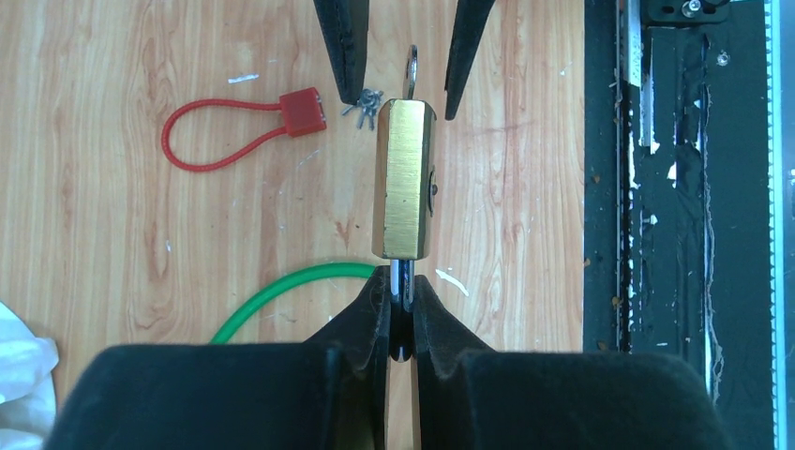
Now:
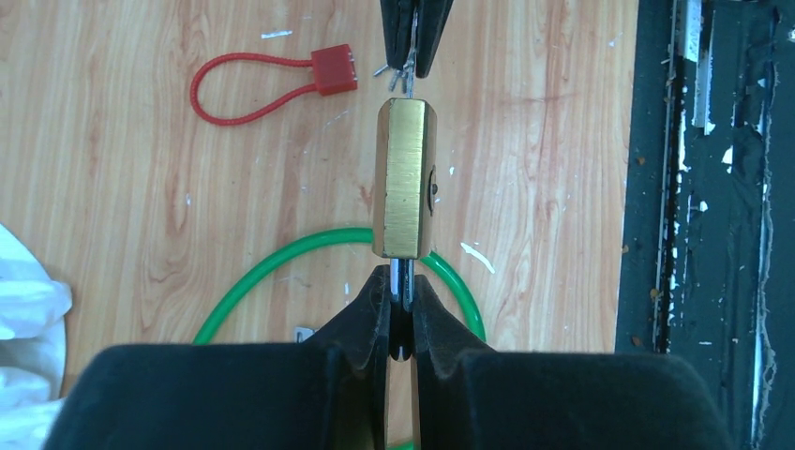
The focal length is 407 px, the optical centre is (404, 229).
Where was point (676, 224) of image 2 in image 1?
[630, 237]
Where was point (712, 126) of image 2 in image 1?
[656, 145]
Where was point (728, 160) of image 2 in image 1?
[673, 176]
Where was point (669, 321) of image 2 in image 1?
[630, 326]
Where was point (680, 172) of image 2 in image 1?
[631, 190]
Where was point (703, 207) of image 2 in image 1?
[653, 220]
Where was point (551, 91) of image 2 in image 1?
[510, 120]
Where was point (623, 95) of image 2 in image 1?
[576, 120]
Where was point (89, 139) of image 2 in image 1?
[62, 192]
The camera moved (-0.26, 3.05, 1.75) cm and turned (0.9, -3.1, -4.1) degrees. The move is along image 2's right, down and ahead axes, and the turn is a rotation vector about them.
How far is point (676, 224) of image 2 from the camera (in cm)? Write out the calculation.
Same point in image 1: (630, 237)
Lens distortion: small
Without the rotation = (630, 237) rotated by (-0.9, 3.1, 4.1) degrees = (658, 261)
Parallax in y = 261 - 224 = 37 px
Pixels from centre = 261 - 229 = 32 px
Depth = (focal length × move down - pixels from centre × move ahead) / parallax = (407 × 3.05 - 32 × 1.75) / 37 = (1241.35 - 56) / 37 = 1185.35 / 37 = 32.0 cm
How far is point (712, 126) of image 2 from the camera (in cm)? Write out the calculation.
Same point in image 1: (656, 145)
Lens distortion: small
Without the rotation = (656, 145) rotated by (-0.9, 3.1, 4.1) degrees = (692, 168)
Parallax in y = 168 - 126 = 42 px
Pixels from centre = 168 - 229 = -61 px
Depth = (focal length × move down - pixels from centre × move ahead) / parallax = (407 × 3.05 - (-61) × 1.75) / 42 = (1241.35 - (-106.75)) / 42 = 1348.1 / 42 = 32.1 cm
